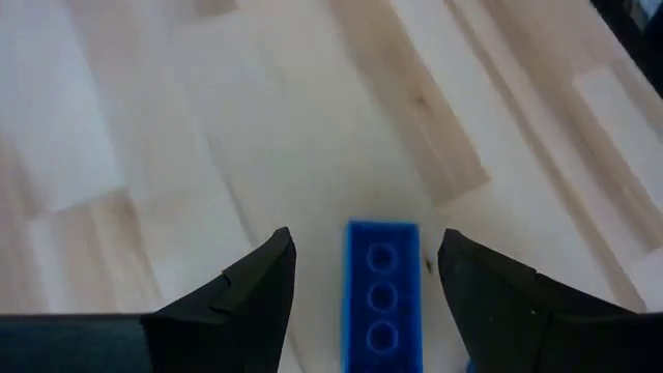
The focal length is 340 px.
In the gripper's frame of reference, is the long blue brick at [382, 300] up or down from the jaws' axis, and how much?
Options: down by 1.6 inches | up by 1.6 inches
down by 1.6 inches
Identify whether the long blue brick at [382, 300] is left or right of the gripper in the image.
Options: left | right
right
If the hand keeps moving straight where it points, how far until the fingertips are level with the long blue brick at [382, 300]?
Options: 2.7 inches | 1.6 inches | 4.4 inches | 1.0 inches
1.0 inches
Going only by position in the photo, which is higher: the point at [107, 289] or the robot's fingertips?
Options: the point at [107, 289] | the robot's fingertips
the robot's fingertips
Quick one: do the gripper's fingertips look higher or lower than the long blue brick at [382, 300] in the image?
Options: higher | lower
higher
